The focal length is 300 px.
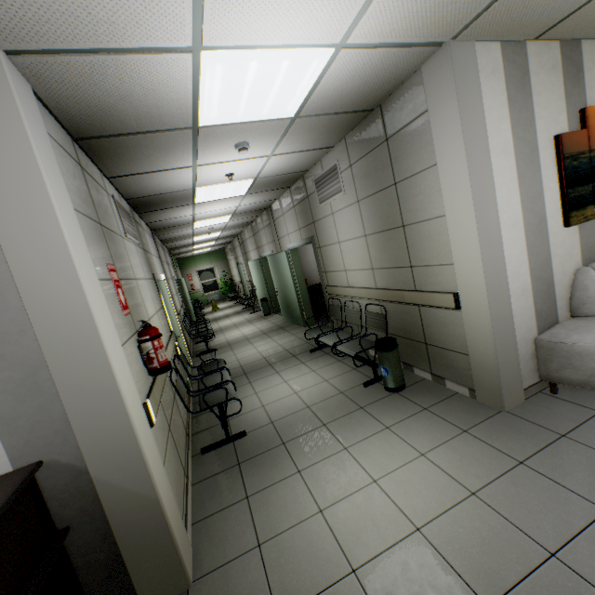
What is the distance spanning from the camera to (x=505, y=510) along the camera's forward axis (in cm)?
196

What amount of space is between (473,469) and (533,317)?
1638 millimetres

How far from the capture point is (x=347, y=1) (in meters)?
1.73

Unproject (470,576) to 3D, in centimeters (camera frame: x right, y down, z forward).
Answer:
(96, 155, 165)

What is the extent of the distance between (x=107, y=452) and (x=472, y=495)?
2.45 m

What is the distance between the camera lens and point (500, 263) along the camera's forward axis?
2.73m

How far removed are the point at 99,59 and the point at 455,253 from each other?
3.05 m

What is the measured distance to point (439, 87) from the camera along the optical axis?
101 inches

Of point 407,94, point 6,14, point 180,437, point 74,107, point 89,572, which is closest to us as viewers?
point 6,14

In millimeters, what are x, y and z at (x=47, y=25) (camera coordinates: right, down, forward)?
(-1196, -1302, 1425)

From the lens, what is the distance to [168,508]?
197 cm

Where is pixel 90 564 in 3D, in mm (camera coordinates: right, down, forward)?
(-1248, 1613, 1795)

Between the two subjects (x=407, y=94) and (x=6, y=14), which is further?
(x=407, y=94)

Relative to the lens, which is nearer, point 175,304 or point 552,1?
point 552,1

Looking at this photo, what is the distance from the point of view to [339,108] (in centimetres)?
309

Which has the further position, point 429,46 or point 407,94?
point 407,94

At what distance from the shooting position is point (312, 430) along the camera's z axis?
10.9ft

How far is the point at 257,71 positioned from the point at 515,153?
7.86ft

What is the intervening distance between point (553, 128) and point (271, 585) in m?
4.47

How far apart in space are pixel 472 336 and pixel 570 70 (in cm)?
278

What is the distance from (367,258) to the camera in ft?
14.3

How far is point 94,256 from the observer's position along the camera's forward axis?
2.11 metres

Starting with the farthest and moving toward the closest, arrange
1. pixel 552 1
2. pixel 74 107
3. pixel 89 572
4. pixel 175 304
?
pixel 175 304, pixel 552 1, pixel 74 107, pixel 89 572
